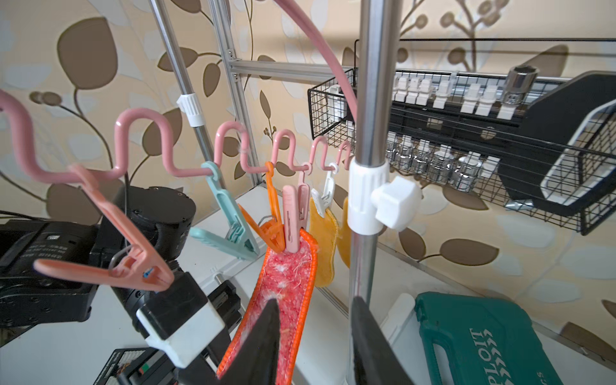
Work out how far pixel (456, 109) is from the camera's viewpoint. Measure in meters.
Its depth is about 0.245 m.
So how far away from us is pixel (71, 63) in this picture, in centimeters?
Looks like 46.8 cm.
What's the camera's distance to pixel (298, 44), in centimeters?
Somewhere near 54.0 cm.
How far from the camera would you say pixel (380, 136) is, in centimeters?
It's about 12.0 cm away.
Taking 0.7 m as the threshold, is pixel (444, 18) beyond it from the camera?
no
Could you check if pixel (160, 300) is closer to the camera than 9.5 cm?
no
